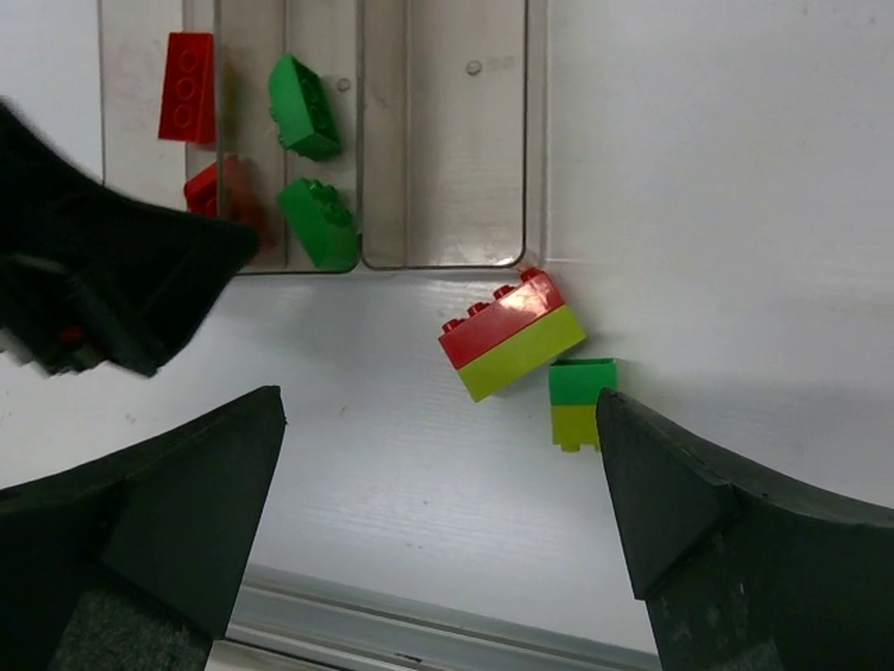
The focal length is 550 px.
To pass between the red lego at (187, 94) and the yellow-green lego at (556, 332) without going around either, which side of the yellow-green lego at (556, 332) should the fingers skim past, left or right?
Answer:
Left.
Scanning the image like a line of Arabic text, which would you come to first, the red lego at (187, 94) or the yellow-green lego at (556, 332)?
Answer:
The yellow-green lego.
